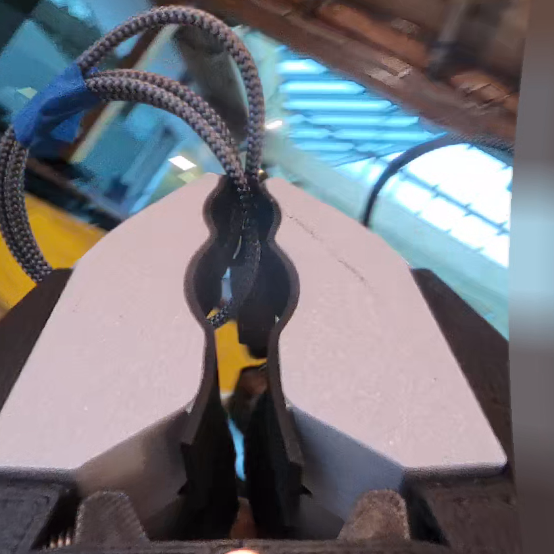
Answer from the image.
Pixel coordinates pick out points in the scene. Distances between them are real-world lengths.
**How far from the spot at pixel (218, 26) is the spot at pixel (80, 417)?**
approx. 3.7 inches

**How far from the spot at pixel (144, 453) is the spot at pixel (412, 449)?**
approx. 1.3 inches

**How far from the spot at pixel (460, 133) is the spot at pixel (501, 73)?**
approx. 23.1 inches

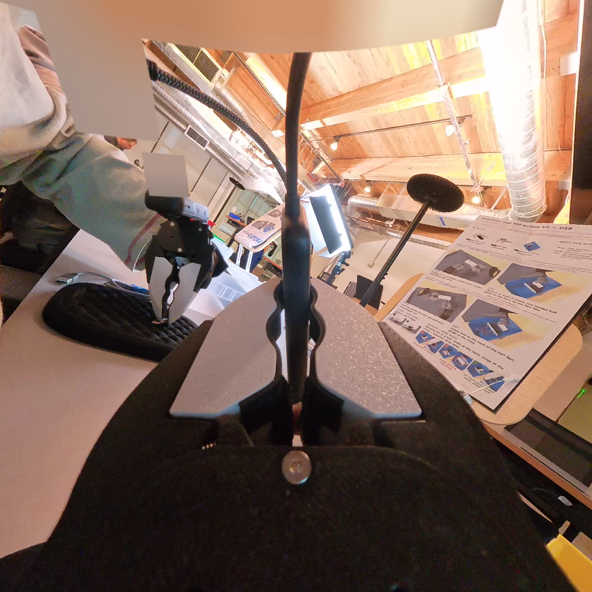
**How far from the printed instruction sheet at (499, 304) is the grey connector at (65, 278)?**
approx. 29.6 inches

**How far from the spot at pixel (80, 319) is the spot at pixel (508, 450)?**
approx. 76.6 inches

**How far from the spot at pixel (496, 296) is the spot at pixel (447, 384)?**
approx. 23.2 inches

